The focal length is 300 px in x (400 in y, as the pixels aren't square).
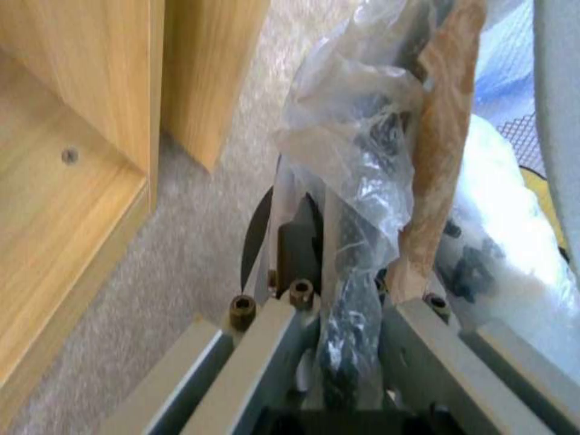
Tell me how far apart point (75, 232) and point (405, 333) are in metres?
0.328

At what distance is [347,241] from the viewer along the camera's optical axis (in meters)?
0.098

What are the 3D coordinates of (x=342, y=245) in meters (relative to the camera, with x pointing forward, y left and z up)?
(0.099, -0.018, -0.006)

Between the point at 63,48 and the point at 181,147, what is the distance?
0.217 metres

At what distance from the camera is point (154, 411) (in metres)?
0.063

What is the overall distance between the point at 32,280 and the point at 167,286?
16.0 centimetres

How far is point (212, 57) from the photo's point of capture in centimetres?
32.1

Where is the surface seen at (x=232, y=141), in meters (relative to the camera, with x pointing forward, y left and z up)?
(0.524, 0.100, 0.106)

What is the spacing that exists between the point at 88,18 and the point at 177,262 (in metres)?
0.268

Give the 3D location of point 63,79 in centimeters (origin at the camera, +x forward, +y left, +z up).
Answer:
(29.1, 22.6, 10.6)

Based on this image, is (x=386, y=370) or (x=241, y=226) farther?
(x=241, y=226)

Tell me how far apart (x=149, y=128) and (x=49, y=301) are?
6.11 inches

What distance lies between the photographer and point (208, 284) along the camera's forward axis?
17.29 inches

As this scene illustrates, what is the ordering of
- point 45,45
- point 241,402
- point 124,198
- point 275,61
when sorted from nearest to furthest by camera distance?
1. point 241,402
2. point 45,45
3. point 124,198
4. point 275,61

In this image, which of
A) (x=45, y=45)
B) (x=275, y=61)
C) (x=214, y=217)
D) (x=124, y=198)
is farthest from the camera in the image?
(x=275, y=61)

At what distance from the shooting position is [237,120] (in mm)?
541

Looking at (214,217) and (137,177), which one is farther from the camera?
(214,217)

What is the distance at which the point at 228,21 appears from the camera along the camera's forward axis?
0.282 m

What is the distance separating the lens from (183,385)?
0.070 m

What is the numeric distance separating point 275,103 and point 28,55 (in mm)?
382

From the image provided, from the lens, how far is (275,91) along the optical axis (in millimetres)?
597

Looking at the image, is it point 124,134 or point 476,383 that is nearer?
point 476,383

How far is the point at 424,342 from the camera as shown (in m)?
0.079
